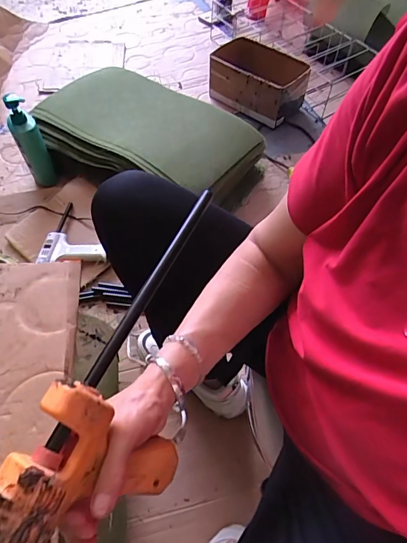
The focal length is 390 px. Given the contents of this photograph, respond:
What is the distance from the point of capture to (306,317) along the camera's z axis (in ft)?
1.15

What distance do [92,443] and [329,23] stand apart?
1.57 metres

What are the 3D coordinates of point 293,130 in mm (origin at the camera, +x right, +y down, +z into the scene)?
(293, -457, 1271)

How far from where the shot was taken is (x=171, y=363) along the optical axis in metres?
0.36

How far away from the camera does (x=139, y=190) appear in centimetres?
56.0

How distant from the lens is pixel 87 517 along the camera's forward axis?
11.22 inches

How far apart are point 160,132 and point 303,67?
53.6cm

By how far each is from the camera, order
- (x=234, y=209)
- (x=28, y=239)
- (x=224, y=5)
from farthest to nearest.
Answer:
1. (x=224, y=5)
2. (x=234, y=209)
3. (x=28, y=239)

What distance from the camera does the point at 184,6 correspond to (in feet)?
5.57

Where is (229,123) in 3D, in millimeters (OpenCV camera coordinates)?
(73, -413, 1092)

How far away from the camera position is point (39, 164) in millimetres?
1031

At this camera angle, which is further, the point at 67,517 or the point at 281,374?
the point at 281,374

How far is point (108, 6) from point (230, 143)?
1.10 m

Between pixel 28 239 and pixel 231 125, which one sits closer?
pixel 28 239

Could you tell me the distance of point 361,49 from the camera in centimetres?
130.8

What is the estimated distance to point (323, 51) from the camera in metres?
1.33

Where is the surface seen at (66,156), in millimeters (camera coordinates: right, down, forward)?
(-365, -306, 1046)

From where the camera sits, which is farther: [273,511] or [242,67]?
[242,67]

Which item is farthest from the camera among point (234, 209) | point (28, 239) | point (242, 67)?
point (242, 67)

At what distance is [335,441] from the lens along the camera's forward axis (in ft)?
1.13

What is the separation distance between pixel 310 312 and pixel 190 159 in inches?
28.04

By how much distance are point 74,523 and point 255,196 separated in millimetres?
946

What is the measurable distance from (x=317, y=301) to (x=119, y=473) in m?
0.21
